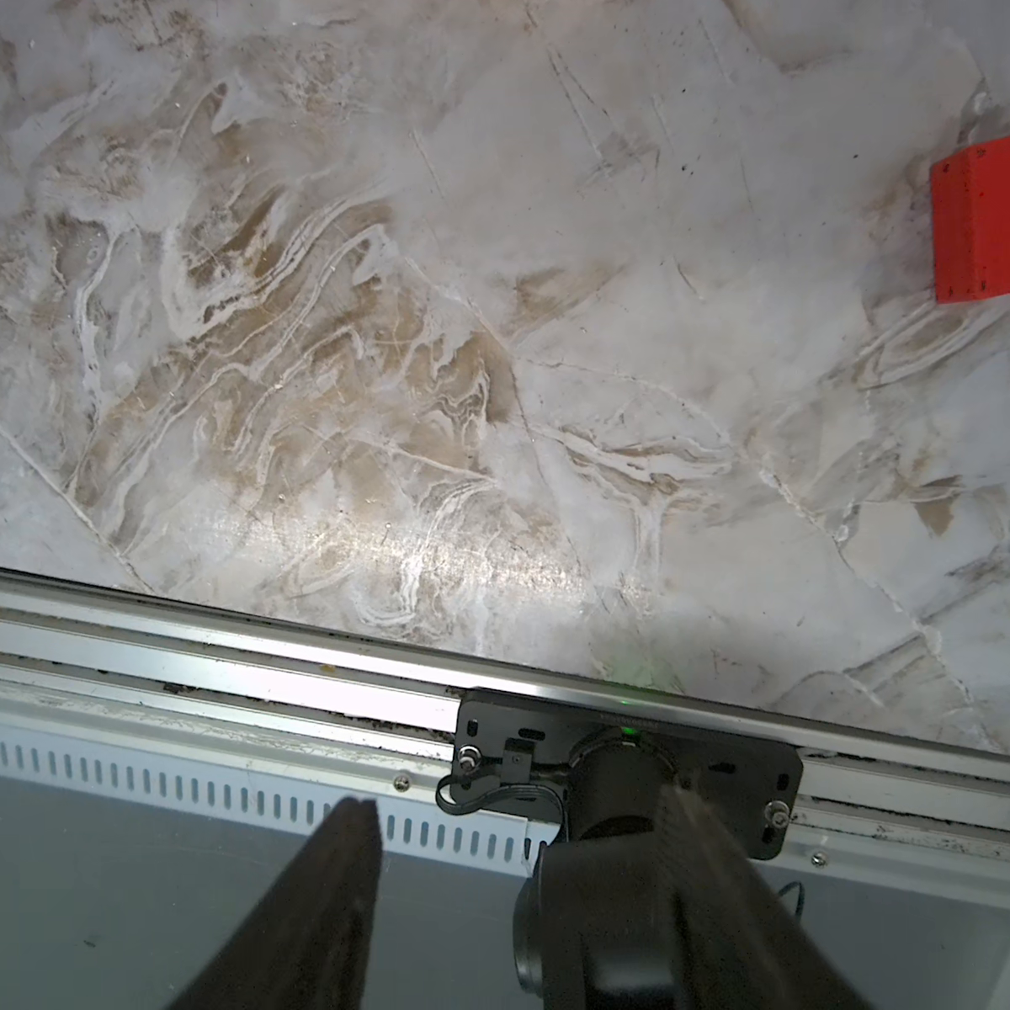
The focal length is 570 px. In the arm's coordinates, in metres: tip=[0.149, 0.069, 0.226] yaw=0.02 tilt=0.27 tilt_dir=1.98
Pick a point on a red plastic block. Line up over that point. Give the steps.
Red plastic block: at (989, 183)
Spot straight below the gripper: (566, 511)
Error right in the image ≈ 0.172 m
Error up in the image ≈ 0.142 m
Image right, in the arm's axes = (cos(yaw), sin(yaw)) = (cos(0.02), sin(0.02)) = (1.000, 0.020)
Image up, in the arm's axes = (-sin(yaw), cos(yaw)) = (-0.020, 1.000)
Move = error right × image right + error up × image up = 0.172 × (1.000, 0.020) + 0.142 × (-0.020, 1.000) = (0.169, 0.145) m
Goal = tip + move = (0.149, 0.069) + (0.169, 0.145) = (0.318, 0.214) m
Distance to move = √(0.169² + 0.145²) = 0.223 m
Lined up to begin with (within 0.02 m)? 0.223 ≥ 0.02, so no
